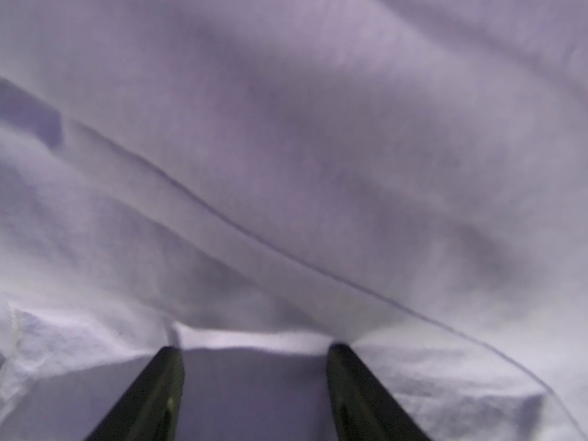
depth at the lavender cloth near <371, 91> - 0.067 meters
side offset from the fingertips to the lavender cloth near <371, 91> - right by 0.027 meters
wrist cam up-down from the gripper axis to the lavender cloth near <371, 91> - up by 0.080 meters
